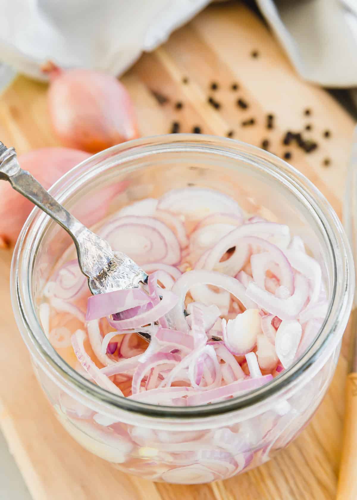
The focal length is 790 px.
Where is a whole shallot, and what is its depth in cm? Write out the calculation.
Location: (89, 108)
Endpoints: (42, 70), (133, 138)
Size in pixels = √((133 − 42)² + (138 − 70)²) = 114 px
Actual size ≈ 5.0 cm
Depth = focal length × actual size ÷ size in pixels = 790 × 5.0 ÷ 114 = 34.6 cm
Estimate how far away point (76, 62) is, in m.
0.39
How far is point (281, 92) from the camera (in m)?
0.38
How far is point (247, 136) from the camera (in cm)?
36.3
